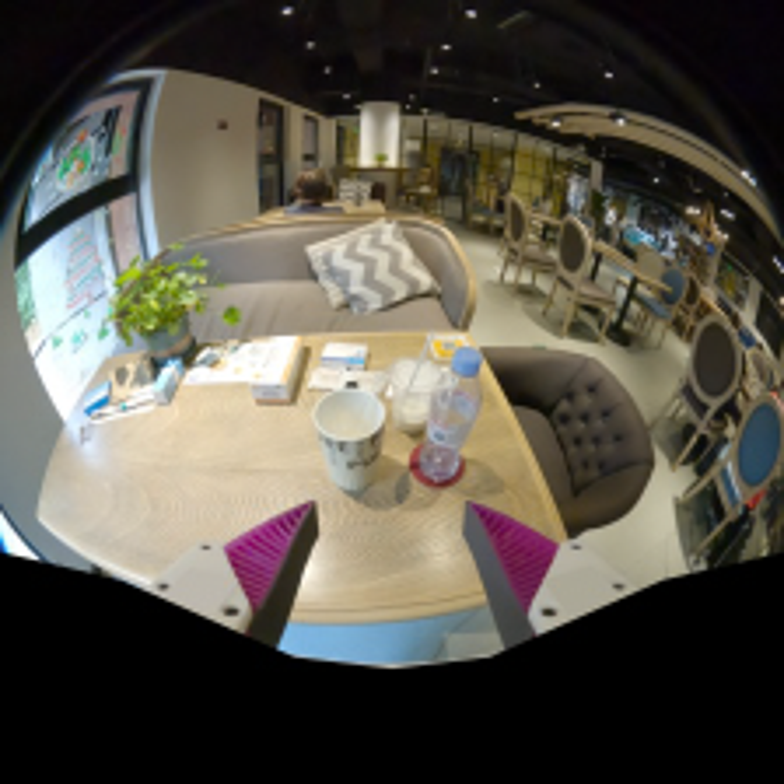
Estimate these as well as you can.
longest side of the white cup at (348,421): 138 mm
